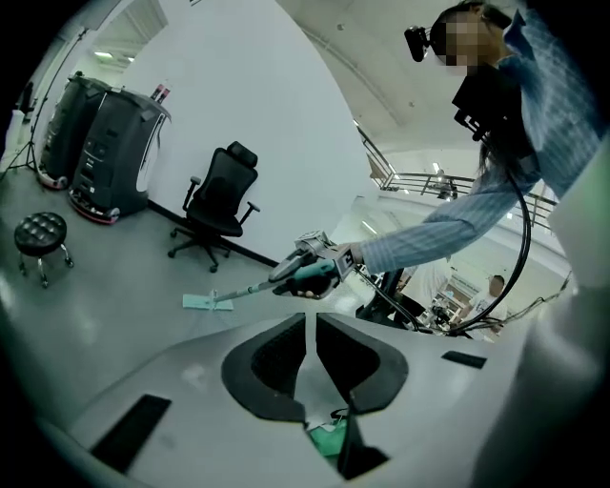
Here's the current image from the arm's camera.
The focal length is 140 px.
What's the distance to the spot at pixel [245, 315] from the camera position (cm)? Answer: 101 cm
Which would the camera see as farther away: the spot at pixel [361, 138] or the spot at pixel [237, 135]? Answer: the spot at pixel [361, 138]
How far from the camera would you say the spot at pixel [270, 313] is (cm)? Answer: 121 cm
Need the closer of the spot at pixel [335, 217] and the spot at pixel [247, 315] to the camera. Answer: the spot at pixel [247, 315]
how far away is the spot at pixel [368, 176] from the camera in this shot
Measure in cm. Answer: 205 cm
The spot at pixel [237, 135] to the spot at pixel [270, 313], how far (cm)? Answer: 187 cm
